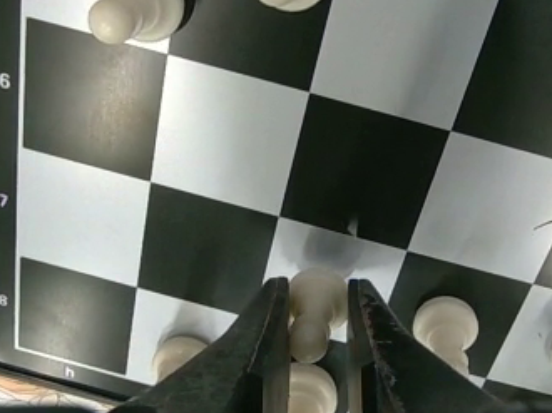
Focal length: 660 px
Input: Is the surface at x=179, y=30 in excess of 5.9 centimeters from the lens?
Output: yes
Input: What's the camera's distance to the surface at x=521, y=301, in cm?
Output: around 15.6 centimeters
Input: How far is the surface at x=194, y=69 from me, looking through this camera, in cm?
Output: around 14.3 centimeters
Input: Please verify whether the lens is less than 8 centimeters from the surface at x=440, y=114.
Output: no
Input: Is the surface at x=271, y=169 less than 40 centimeters away from where the picture was taken?
Output: yes
